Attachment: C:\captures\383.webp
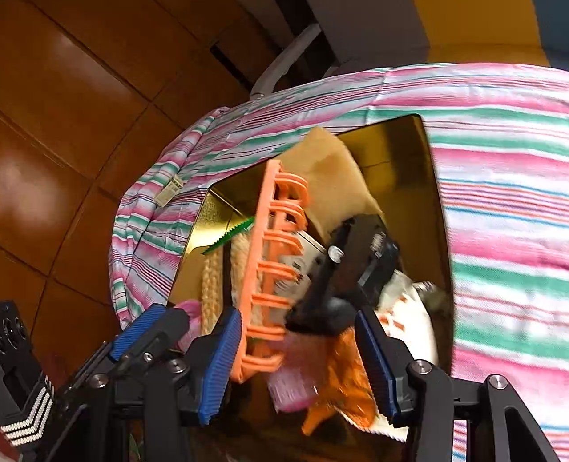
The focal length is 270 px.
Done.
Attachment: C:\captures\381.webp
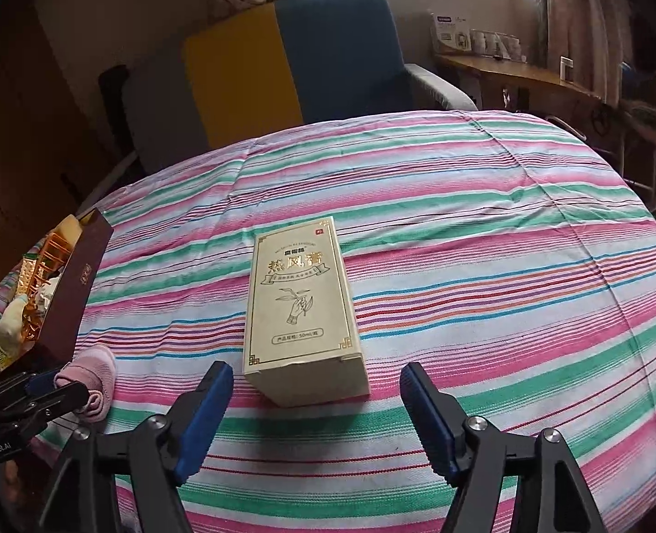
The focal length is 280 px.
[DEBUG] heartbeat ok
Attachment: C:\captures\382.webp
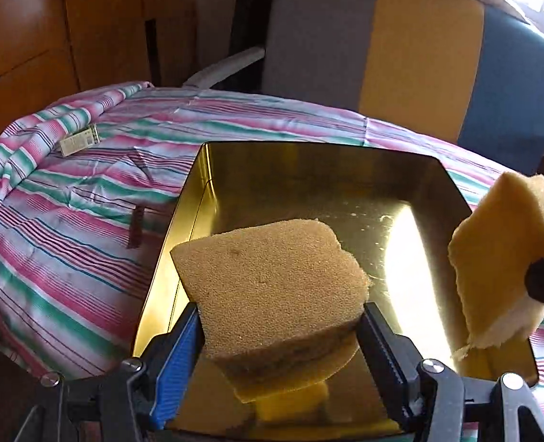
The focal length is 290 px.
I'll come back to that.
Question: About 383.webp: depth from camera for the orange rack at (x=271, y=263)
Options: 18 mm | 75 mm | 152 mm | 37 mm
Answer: 152 mm

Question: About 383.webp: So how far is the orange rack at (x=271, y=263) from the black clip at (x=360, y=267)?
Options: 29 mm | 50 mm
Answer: 50 mm

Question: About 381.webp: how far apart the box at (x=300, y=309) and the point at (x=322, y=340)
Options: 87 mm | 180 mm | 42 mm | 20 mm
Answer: 20 mm

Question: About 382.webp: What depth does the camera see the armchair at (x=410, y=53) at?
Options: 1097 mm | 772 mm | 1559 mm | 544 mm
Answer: 772 mm

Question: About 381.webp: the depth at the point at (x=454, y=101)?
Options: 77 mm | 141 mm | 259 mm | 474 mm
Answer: 474 mm

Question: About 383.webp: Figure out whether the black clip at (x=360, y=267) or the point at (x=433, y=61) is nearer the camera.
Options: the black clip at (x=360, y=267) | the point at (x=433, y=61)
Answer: the black clip at (x=360, y=267)

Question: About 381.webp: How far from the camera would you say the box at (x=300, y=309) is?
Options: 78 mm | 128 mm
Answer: 128 mm

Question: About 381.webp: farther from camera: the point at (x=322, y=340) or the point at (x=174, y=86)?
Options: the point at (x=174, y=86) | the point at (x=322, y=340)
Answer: the point at (x=174, y=86)

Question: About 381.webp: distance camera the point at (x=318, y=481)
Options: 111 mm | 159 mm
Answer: 111 mm

